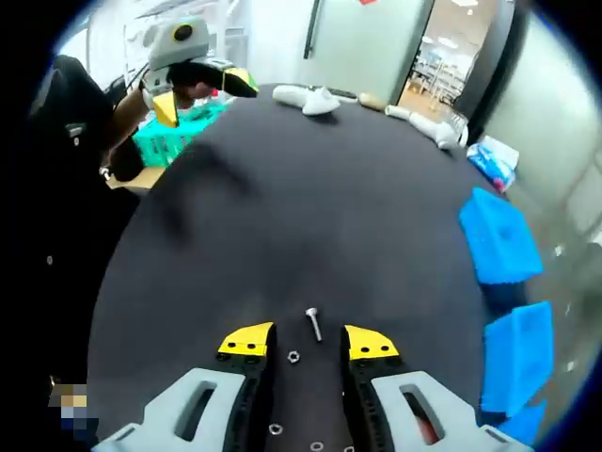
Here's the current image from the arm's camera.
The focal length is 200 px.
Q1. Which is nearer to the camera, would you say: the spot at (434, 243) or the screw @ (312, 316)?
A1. The screw @ (312, 316) is closest.

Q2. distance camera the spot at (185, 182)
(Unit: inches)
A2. 7.6in or so.

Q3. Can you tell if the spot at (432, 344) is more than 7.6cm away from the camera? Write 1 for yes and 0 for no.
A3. 1

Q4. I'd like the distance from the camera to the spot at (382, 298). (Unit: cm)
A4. It's roughly 15.4cm from the lens.

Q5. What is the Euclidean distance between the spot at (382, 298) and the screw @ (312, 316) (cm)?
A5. The distance is about 6.2cm.

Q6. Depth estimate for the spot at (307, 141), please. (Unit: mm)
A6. 261mm.

